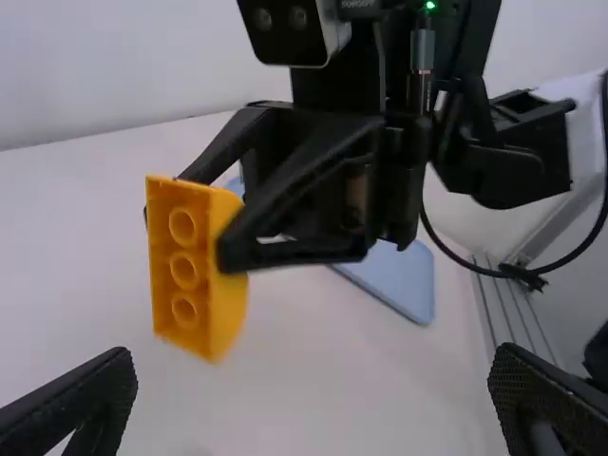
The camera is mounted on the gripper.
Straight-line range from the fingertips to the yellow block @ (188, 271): 6 centimeters.
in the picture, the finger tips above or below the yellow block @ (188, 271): Below.
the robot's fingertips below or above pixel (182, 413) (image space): Above.
